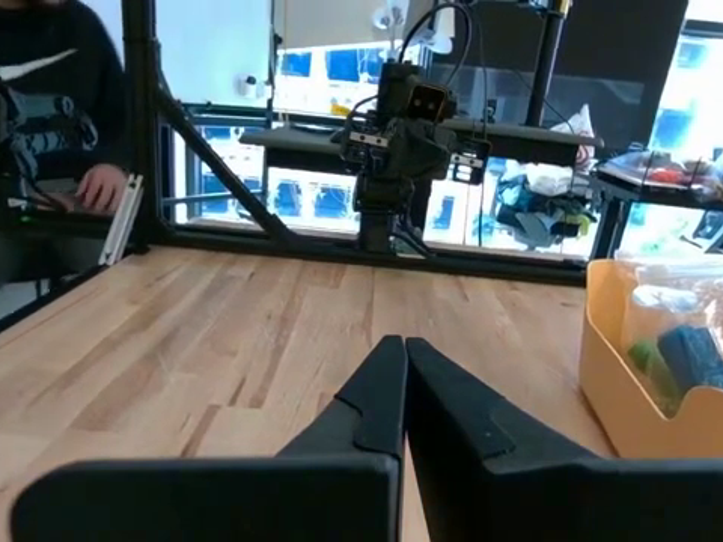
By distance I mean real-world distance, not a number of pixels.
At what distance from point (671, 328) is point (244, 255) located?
56.7 cm

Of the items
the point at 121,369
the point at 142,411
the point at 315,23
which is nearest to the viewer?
the point at 142,411

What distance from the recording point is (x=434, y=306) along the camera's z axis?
0.626m

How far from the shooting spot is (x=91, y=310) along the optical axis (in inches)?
20.81

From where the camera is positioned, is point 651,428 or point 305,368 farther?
point 305,368

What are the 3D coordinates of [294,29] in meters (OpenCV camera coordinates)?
(-0.450, -1.621, 3.256)

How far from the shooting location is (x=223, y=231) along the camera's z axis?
31.77 inches

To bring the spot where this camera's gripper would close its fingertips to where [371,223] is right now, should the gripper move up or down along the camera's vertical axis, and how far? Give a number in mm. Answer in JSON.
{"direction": "up", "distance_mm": 92}

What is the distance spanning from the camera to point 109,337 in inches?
18.92

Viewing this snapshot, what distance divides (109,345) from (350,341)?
237 millimetres

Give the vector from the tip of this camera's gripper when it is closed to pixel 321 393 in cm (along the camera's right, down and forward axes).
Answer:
(-4.5, 8.8, 31.5)

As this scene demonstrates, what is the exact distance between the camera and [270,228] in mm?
771

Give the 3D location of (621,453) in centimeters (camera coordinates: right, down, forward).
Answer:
(19.4, 13.6, 36.1)

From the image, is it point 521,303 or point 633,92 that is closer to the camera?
point 521,303

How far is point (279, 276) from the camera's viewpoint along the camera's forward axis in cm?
68.2

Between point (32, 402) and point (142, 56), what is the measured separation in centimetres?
51.3

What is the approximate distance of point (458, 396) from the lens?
7.5 centimetres

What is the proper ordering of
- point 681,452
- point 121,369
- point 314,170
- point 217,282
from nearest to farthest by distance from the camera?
point 681,452
point 121,369
point 217,282
point 314,170

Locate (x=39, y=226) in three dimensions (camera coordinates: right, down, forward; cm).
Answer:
(-53.4, -7.4, 80.0)

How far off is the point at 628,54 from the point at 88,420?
10.337ft

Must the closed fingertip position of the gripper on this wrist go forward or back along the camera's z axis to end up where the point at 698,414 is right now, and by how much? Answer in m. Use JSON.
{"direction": "forward", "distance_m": 0.160}

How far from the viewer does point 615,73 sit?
2.700 metres

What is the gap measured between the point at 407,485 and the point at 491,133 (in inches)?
37.98

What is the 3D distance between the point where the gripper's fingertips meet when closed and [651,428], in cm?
28.5

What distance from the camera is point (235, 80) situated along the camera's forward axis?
3220mm

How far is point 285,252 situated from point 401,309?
247 millimetres

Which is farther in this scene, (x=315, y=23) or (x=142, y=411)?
(x=315, y=23)
